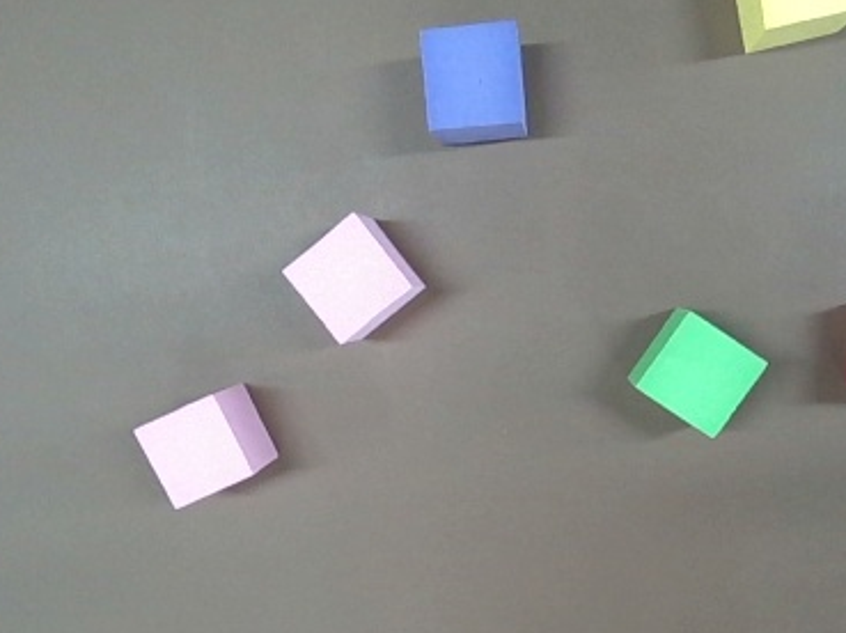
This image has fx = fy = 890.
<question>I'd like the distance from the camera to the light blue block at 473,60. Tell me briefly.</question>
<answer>Close to 0.540 m.</answer>
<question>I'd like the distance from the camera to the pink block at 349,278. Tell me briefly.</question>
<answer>Close to 0.564 m.</answer>
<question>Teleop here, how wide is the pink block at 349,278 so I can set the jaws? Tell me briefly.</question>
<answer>About 0.065 m across.</answer>
